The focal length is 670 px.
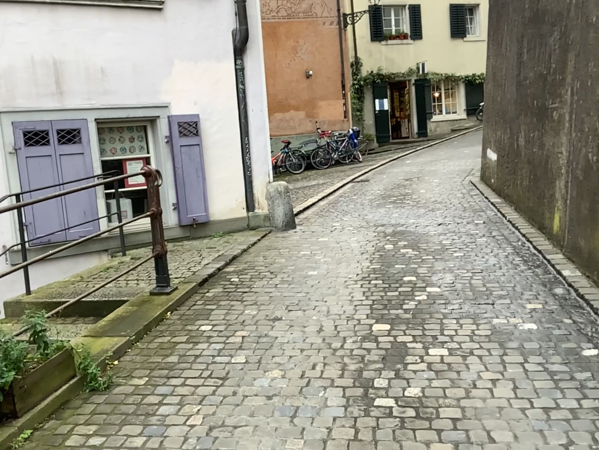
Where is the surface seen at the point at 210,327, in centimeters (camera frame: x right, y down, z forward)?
(-57, 65, 423)

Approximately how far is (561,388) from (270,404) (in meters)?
1.34

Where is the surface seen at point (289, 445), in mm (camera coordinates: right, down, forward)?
(-43, 901, 2751)

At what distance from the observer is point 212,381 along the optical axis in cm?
342

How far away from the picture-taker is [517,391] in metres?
3.12

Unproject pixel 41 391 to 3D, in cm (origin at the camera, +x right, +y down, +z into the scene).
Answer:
(-124, 80, 317)

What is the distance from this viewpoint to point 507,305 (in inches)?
169

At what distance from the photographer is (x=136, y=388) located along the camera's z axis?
338 centimetres

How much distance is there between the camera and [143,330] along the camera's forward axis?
13.8 ft

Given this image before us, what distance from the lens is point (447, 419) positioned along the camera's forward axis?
2887 millimetres

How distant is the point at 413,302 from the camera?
4469mm

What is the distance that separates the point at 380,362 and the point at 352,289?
4.46 ft

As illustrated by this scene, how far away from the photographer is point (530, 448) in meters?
2.63

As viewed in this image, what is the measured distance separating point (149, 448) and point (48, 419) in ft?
2.04

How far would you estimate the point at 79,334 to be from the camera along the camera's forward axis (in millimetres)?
3822
